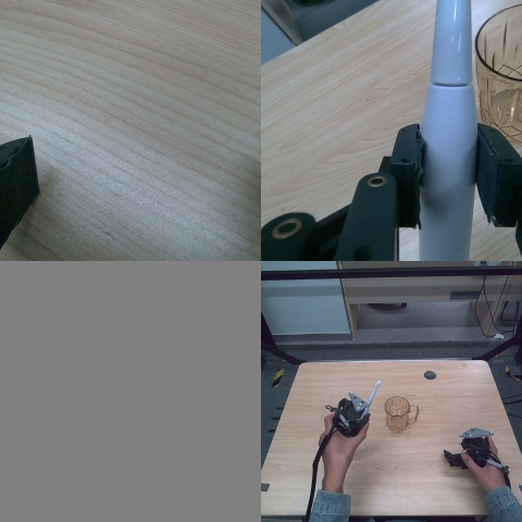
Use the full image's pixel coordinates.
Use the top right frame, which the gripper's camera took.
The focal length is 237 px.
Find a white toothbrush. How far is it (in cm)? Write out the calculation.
Pixel: (449, 109)
Edge pixels: (421, 130), (476, 130)
Apparent span = 476 - 421 = 55 px
Real span ≈ 2.2 cm
Depth = focal length · real span / apparent span = 237 · 2.2 / 55 = 9.5 cm
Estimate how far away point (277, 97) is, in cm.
34.3
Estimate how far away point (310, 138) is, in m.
0.294
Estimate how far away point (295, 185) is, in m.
0.266
